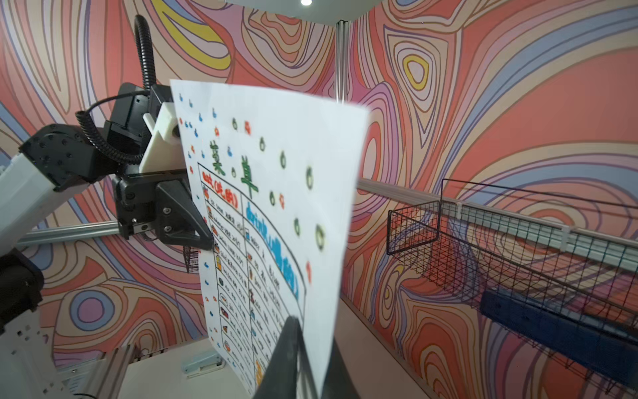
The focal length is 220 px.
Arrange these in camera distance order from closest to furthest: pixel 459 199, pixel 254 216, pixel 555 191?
1. pixel 254 216
2. pixel 555 191
3. pixel 459 199

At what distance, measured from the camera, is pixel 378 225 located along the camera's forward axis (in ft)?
2.46

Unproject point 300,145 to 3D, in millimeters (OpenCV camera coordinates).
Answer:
(-2, -15, 66)

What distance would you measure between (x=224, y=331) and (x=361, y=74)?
77.9 cm

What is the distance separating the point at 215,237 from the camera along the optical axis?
195 millimetres

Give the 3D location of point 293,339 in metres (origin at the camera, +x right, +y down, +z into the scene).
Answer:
(-0.005, 0.046, 0.079)

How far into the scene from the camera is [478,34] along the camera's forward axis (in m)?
0.45

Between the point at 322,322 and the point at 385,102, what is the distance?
0.71m

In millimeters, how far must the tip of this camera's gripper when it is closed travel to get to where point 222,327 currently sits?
178

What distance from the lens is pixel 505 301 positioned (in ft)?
0.93

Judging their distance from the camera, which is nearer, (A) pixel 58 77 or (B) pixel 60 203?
(B) pixel 60 203

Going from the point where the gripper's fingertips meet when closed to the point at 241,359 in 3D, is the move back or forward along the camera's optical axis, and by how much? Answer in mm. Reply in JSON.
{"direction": "forward", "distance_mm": 112}

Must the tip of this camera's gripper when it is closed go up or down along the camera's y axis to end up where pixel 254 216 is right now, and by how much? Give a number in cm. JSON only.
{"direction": "up", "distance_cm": 4.2}

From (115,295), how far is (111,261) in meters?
0.10

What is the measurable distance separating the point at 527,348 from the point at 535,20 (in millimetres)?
543

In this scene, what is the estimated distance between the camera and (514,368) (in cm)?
43.7

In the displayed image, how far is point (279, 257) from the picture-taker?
98mm

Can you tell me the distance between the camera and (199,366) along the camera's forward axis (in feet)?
2.00

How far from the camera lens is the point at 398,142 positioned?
64.2 cm

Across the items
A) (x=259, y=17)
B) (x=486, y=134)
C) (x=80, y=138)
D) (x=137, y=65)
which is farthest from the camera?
(x=259, y=17)

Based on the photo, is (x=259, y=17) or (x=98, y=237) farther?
(x=259, y=17)

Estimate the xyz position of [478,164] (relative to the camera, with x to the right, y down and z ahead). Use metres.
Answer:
(0.356, -0.067, 0.464)

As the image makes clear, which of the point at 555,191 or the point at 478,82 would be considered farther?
the point at 478,82

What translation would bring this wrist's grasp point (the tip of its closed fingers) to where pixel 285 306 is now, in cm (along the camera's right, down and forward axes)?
(-1.1, -0.6, 0.4)

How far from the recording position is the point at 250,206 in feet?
0.39

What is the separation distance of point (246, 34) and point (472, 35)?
585mm

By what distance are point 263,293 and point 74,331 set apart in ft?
2.85
